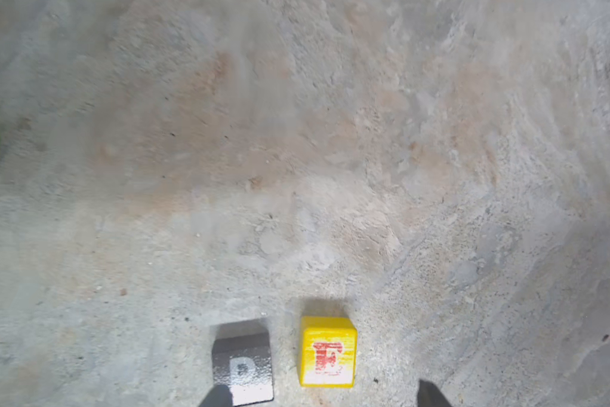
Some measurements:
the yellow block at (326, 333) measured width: 2.8 cm
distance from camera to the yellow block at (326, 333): 20.7 cm
